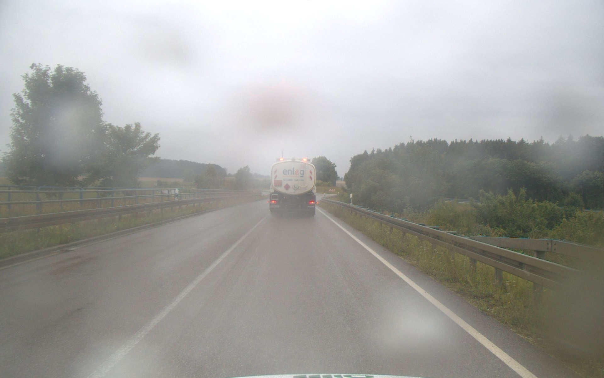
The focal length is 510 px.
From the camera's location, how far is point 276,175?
26.4m

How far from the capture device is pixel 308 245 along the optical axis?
26.2 metres

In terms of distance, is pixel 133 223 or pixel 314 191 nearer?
pixel 133 223

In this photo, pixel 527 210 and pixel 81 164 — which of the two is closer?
pixel 527 210

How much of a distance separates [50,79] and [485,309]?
26.8m

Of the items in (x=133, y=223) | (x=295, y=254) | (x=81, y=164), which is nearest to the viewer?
(x=133, y=223)

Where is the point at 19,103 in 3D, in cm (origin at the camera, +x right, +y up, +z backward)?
(-1503, 410, -2660)

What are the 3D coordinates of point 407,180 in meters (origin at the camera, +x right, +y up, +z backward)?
(6.92, 0.37, -34.82)

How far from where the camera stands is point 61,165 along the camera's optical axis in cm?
2665

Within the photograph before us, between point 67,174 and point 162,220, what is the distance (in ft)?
28.9

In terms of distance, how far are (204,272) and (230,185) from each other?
17213 mm

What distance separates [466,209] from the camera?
70.4 ft

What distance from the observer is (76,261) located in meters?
9.91

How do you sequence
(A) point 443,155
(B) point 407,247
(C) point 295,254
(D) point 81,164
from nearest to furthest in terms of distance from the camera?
(B) point 407,247, (C) point 295,254, (D) point 81,164, (A) point 443,155

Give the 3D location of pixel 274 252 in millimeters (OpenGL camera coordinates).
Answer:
(-1652, -3239, -26020)

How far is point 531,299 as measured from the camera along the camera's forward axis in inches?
280

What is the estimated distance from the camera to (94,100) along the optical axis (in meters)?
27.6

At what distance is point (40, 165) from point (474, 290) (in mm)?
24833

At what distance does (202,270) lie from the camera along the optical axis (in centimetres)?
939

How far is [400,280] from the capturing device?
858cm

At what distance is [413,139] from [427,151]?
123 centimetres

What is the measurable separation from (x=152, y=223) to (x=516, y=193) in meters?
15.7

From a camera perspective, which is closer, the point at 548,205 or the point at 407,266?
the point at 407,266
